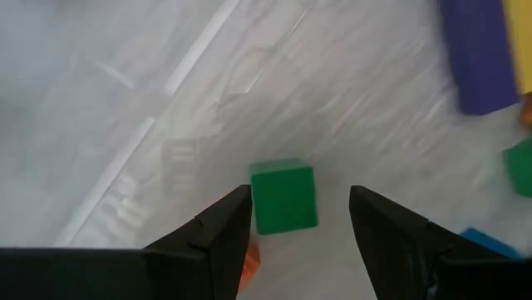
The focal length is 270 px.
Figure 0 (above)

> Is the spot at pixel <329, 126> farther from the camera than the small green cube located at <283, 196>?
Yes
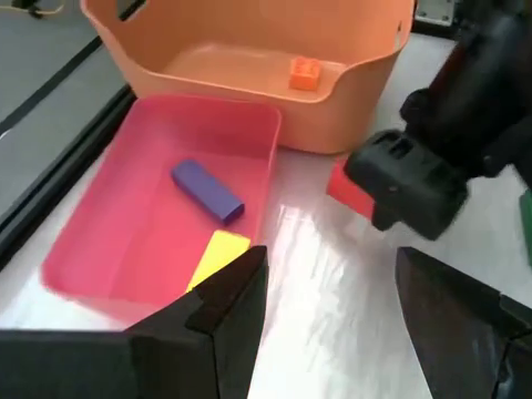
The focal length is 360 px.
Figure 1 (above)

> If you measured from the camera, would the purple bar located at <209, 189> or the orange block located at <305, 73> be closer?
The purple bar
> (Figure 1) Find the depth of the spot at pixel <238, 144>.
345 millimetres
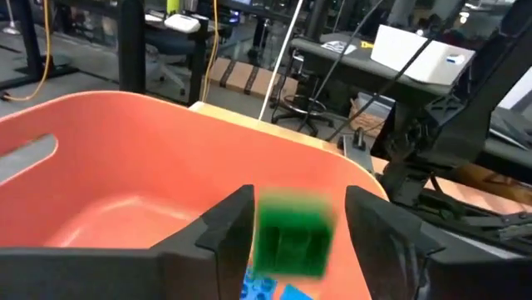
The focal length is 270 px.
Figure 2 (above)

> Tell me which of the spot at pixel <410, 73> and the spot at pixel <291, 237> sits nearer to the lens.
The spot at pixel <291, 237>
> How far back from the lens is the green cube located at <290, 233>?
120 millimetres
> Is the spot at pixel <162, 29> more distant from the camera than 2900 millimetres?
No
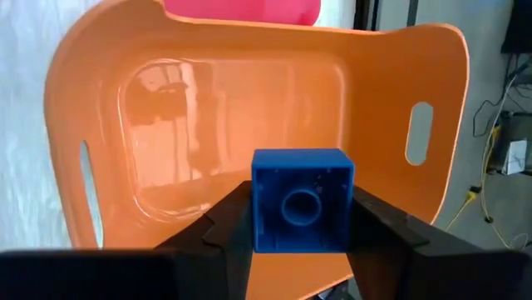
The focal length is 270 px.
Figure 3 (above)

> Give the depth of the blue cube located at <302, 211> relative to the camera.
90 millimetres
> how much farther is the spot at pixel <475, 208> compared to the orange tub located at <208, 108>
2182 millimetres
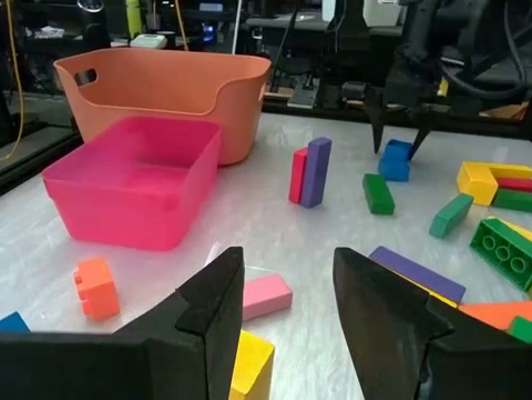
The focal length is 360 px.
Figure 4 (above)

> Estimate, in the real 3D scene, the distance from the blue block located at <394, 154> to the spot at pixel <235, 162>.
210 millimetres
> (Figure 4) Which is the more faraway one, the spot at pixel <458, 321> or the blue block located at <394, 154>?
The blue block located at <394, 154>
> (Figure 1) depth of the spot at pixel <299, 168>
349 millimetres
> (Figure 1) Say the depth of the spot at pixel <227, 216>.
301 millimetres
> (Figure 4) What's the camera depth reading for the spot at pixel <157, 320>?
63 millimetres
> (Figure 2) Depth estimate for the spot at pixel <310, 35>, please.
714 millimetres
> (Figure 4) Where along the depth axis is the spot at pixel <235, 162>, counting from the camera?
492 millimetres
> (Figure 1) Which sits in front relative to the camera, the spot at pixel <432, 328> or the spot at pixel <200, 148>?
The spot at pixel <432, 328>
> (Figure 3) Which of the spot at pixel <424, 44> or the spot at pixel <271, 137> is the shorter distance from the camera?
The spot at pixel <424, 44>
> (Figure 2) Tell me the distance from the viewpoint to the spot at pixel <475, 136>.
313 millimetres
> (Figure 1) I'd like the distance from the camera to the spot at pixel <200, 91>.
313 millimetres
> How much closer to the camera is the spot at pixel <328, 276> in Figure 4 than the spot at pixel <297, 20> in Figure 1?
98 millimetres
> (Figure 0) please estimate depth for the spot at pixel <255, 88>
147 millimetres
